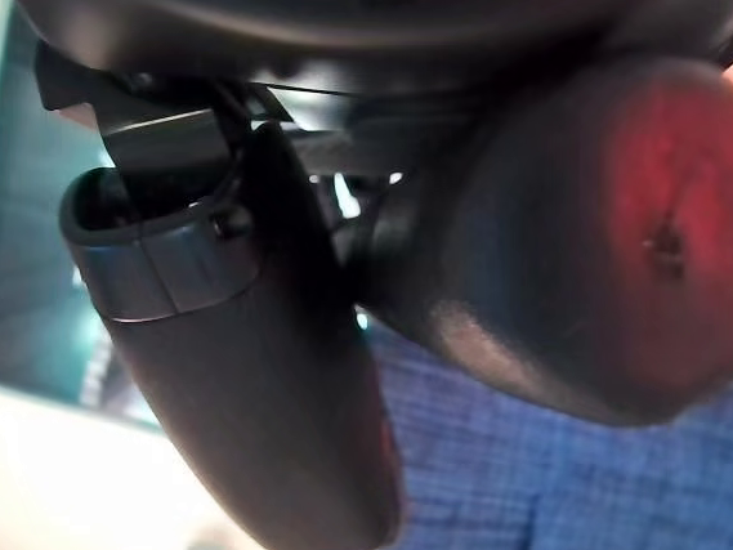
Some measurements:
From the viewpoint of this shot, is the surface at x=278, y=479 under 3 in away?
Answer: Yes
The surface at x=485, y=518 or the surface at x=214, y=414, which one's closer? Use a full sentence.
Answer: Of the surface at x=214, y=414 and the surface at x=485, y=518, the shallower in depth is the surface at x=214, y=414.
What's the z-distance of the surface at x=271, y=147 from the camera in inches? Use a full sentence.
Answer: From the lens, the surface at x=271, y=147 is about 2.5 in away.
